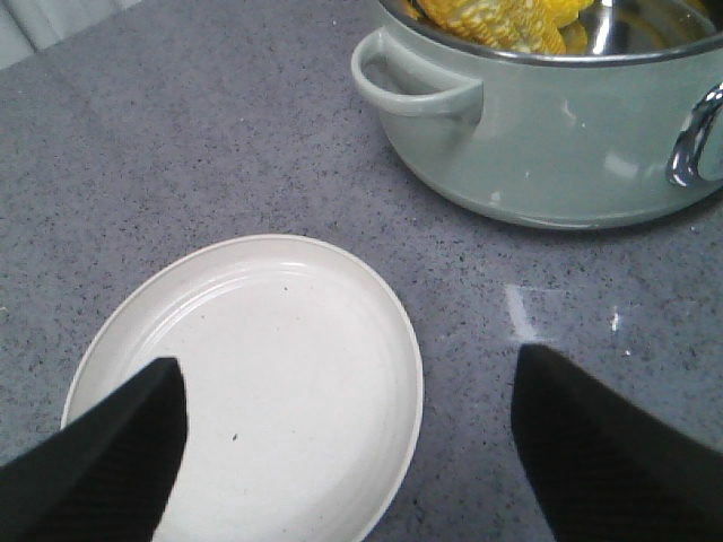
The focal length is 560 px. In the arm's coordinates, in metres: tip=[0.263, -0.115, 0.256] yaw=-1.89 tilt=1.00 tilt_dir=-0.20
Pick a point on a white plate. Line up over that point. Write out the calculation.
White plate: at (284, 373)
Going straight down, the gripper lands at: (411, 528)
Error right in the picture ~ -0.065 m
Error up in the picture ~ 0.080 m
Picture right, in the arm's axes = (cos(yaw), sin(yaw)) = (cos(-1.89), sin(-1.89)) = (-0.314, -0.949)
Picture up, in the arm's axes = (-sin(yaw), cos(yaw)) = (0.949, -0.314)
Move = error right * picture right + error up * picture up = -0.065 * (-0.314, -0.949) + 0.080 * (0.949, -0.314) = (0.096, 0.037) m
Goal = tip + move = (0.263, -0.115) + (0.096, 0.037) = (0.359, -0.078) m
Distance to move = sqrt(0.096**2 + 0.037**2) = 0.103 m
Lined up to begin with (within 0.02 m)? 0.103 >= 0.02, so no
